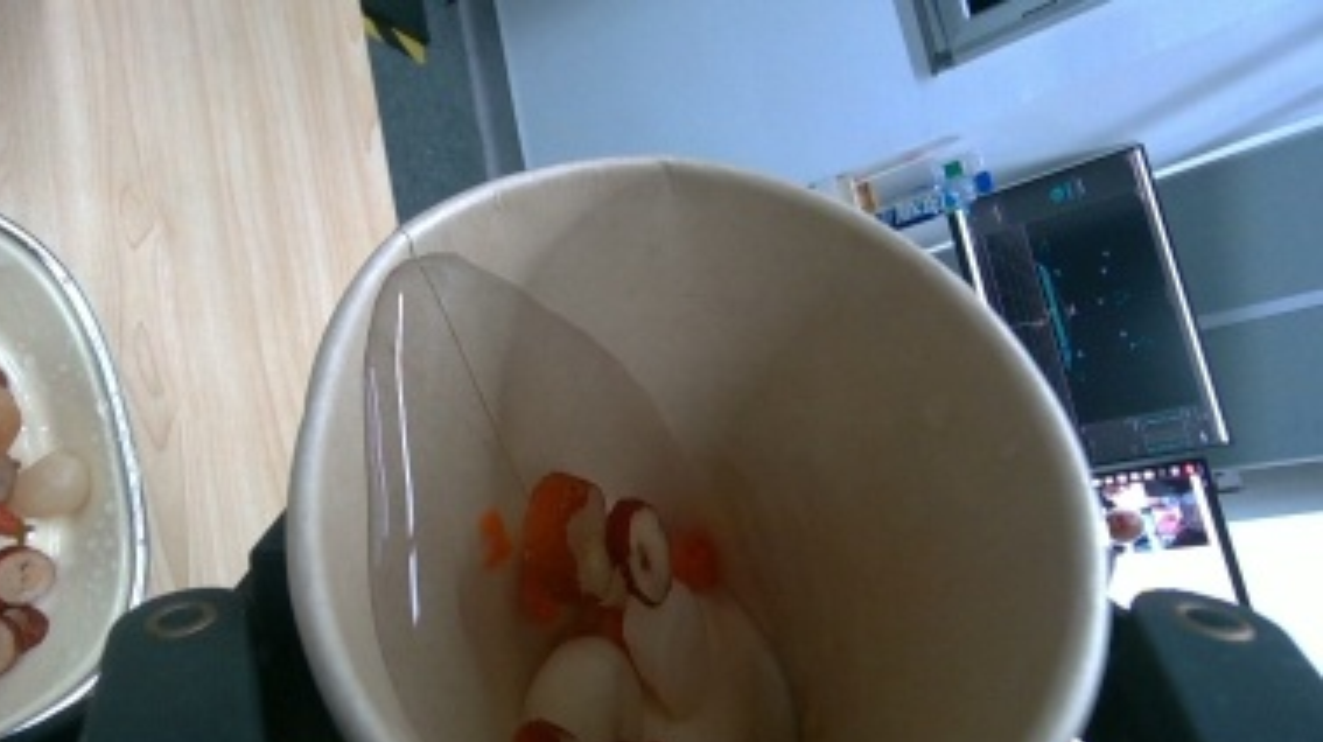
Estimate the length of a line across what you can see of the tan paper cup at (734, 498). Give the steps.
Real size ~ 7.6 cm
Edge pixels: (292, 498), (1090, 498)
Size in pixels = 1090 - 292 = 798 px
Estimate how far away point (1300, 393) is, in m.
1.61
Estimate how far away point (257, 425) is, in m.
0.40
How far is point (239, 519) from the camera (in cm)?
38.0
